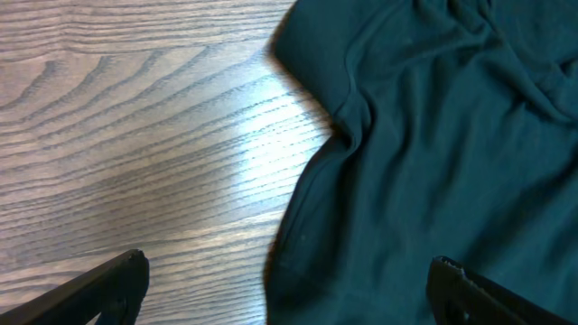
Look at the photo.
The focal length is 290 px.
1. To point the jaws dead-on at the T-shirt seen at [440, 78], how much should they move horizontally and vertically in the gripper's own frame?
Go 11.9 centimetres right and 3.1 centimetres up.
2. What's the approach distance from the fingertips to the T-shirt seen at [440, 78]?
Roughly 16.7 centimetres.
